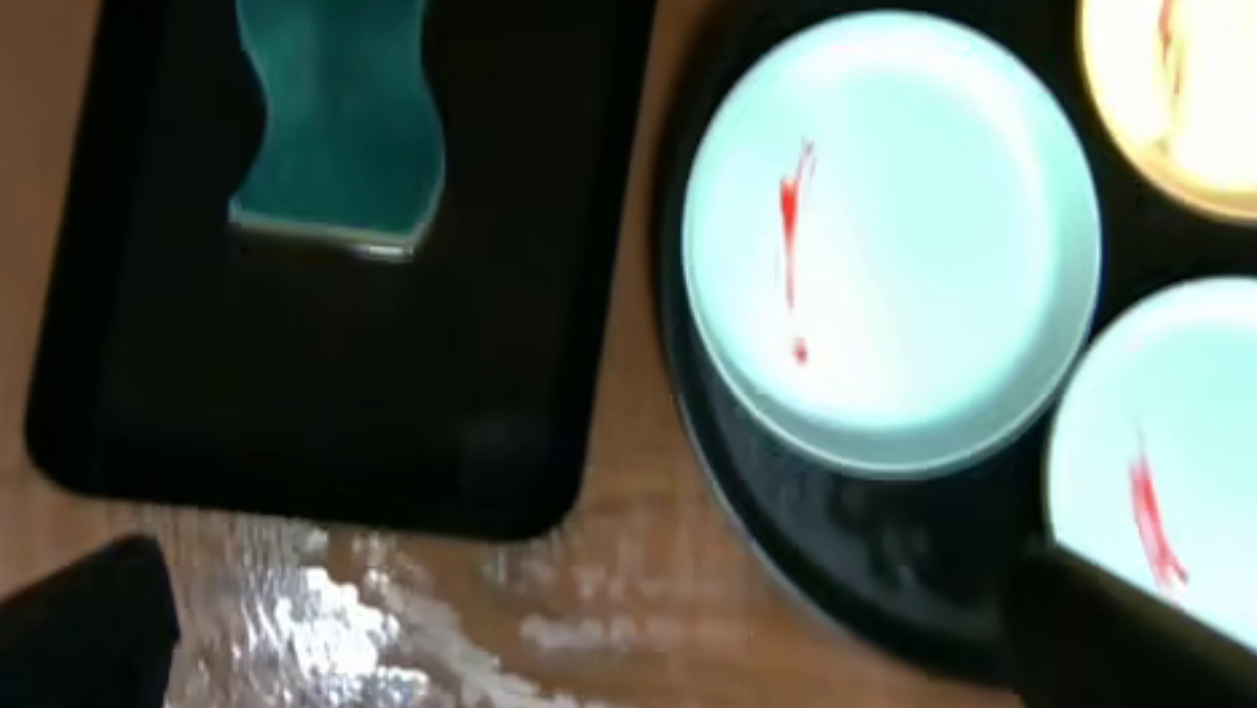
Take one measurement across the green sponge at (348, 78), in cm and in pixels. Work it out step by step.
Actual size ≈ 5.8 cm
Edge pixels: (255, 76), (424, 80)
Size in the image = sqrt((424 - 255)^2 + (80 - 76)^2) = 169 px
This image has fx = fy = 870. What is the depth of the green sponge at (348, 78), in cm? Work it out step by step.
Depth = focal length * actual size / size in the image = 870 * 5.8 / 169 = 29.9 cm
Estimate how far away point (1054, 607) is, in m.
0.086
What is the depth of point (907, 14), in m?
0.355
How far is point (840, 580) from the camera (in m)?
0.368
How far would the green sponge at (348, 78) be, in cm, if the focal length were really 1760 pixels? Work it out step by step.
Depth = focal length * actual size / size in the image = 1760 * 5.8 / 169 = 60.4 cm
